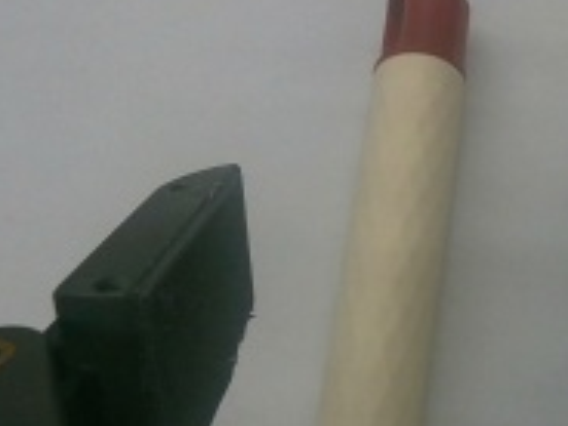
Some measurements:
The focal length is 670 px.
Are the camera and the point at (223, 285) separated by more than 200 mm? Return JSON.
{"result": false}

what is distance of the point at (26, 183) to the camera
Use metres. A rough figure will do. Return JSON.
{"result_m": 0.21}

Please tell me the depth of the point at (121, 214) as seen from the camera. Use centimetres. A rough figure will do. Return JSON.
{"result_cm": 19}

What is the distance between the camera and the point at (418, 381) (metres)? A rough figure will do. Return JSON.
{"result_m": 0.14}

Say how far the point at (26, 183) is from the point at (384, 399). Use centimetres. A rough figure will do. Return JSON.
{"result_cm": 13}

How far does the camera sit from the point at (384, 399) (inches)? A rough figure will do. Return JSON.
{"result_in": 5}

